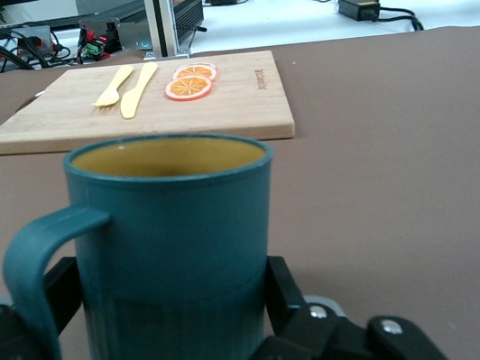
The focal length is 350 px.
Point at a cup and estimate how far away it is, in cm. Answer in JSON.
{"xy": [166, 215], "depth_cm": 10.5}
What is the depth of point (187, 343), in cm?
11.5
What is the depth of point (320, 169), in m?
0.28
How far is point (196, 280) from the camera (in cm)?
11.1
